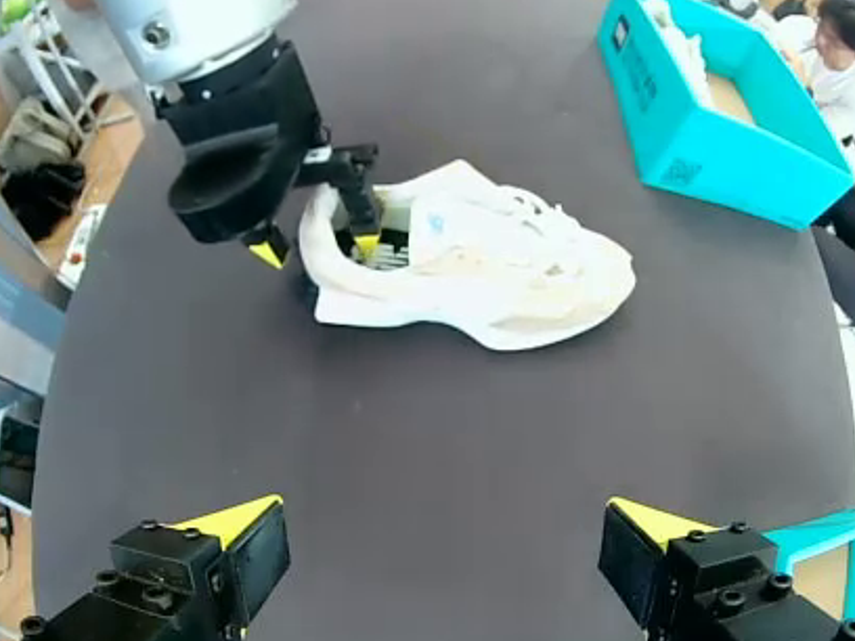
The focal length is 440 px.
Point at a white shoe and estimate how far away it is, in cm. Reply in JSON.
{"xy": [503, 269], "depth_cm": 31.4}
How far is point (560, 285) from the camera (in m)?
0.337
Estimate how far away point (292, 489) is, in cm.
32.9
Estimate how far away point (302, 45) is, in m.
0.516
